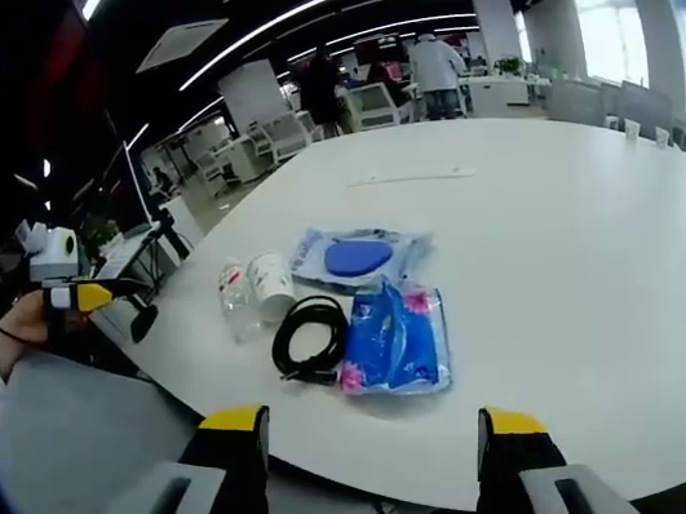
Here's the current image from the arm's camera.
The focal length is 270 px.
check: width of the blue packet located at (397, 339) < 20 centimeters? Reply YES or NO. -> YES
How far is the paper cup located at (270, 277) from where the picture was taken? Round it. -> ~35 centimeters
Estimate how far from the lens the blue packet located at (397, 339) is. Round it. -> ~26 centimeters
